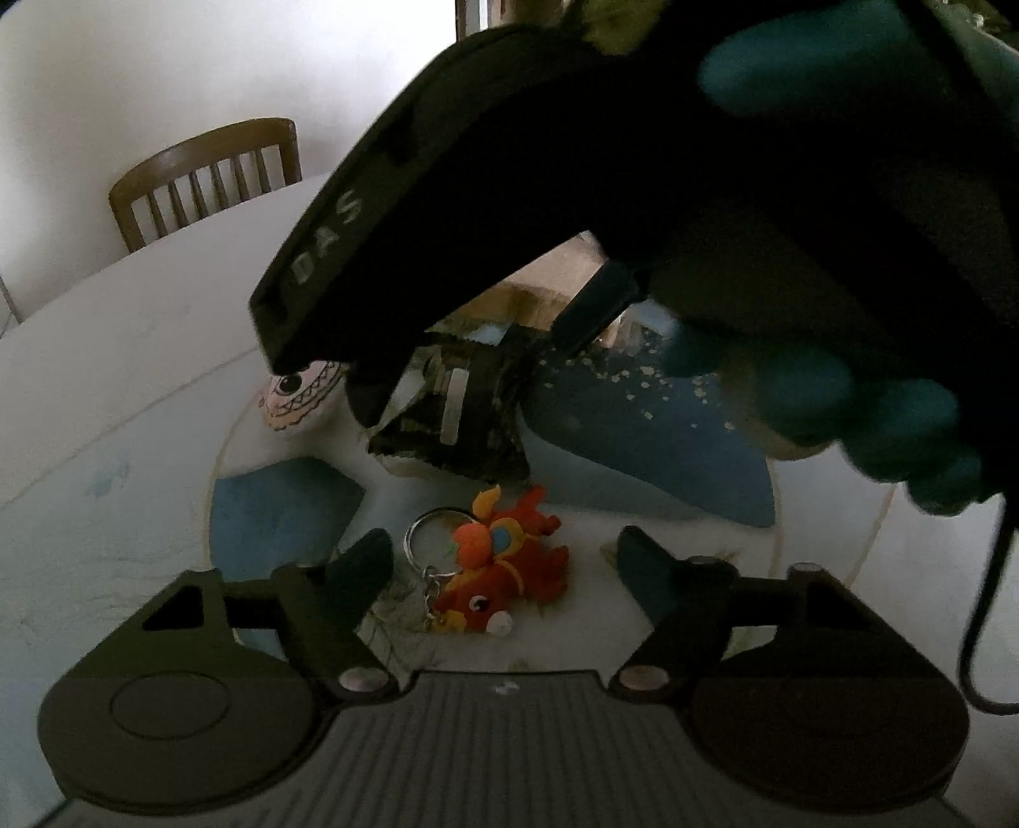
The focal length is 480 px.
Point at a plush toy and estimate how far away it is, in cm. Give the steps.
Pixel: (504, 558)
Edge pixels: (456, 556), (566, 565)
Size in the image = sqrt((566 - 456)^2 + (565 - 556)^2) = 110 px
True size: about 3.6 cm
Distance = focal length * true size / size in the image = 480 * 3.6 / 110 = 15.7 cm
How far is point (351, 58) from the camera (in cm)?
84.0
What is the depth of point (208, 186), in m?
0.82
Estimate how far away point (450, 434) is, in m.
0.17
